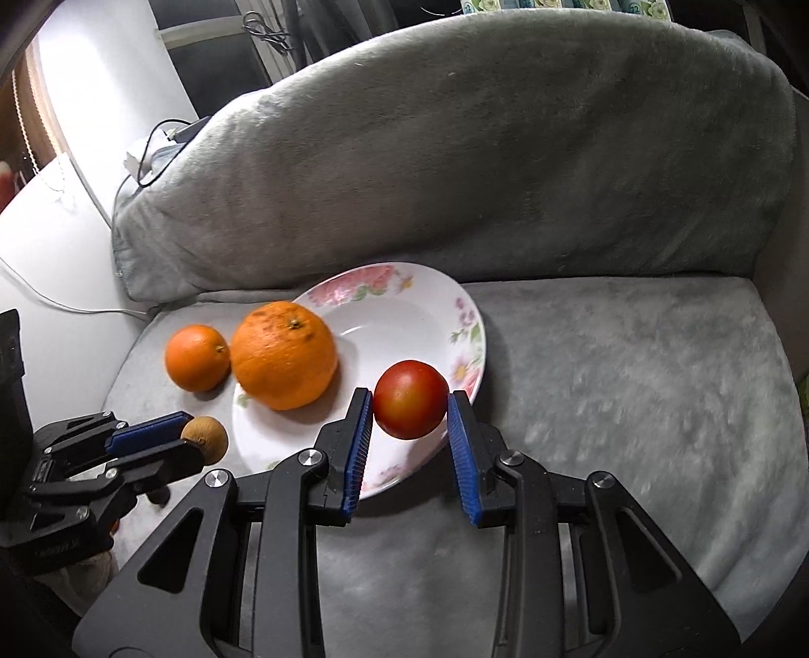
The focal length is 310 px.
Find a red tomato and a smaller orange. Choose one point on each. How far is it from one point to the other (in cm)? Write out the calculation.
Red tomato: at (411, 394), depth ≈ 11.7 cm
Smaller orange: at (197, 355), depth ≈ 22.7 cm
Offset in the image plane ≈ 18.3 cm
Depth offset = 22.7 - 11.7 = 11.0 cm
Total distance = sqrt(offset in the image plane^2 + depth offset^2) = sqrt(18.3^2 + 11.0^2) = 21.4 cm
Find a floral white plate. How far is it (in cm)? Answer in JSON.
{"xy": [386, 314], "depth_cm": 23.1}
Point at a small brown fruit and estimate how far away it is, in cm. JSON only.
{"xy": [203, 430], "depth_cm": 11.8}
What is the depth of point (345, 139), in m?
0.173
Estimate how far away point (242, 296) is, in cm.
34.8
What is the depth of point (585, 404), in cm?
14.8
